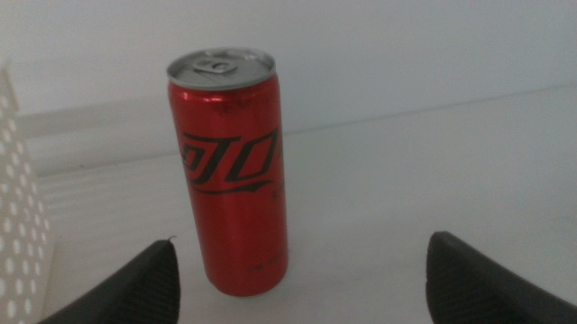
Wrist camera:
Quick one: depth of the surface at <98, 84>? In metres, please. Return JSON.
=> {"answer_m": 0.377}
Quick one: depth of the can located at <229, 171>? In metres, please. Return JSON.
=> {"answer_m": 0.200}
Quick one: depth of the surface at <220, 260>? In metres, please. Return JSON.
=> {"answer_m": 0.246}
Quick one: depth of the surface at <26, 16>? In metres, please. Return JSON.
=> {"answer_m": 0.329}
Quick one: depth of the surface at <186, 100>? In metres, please. Return JSON.
=> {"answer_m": 0.181}
Quick one: depth of the surface at <438, 242>? In metres, please. Return JSON.
=> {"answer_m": 0.108}
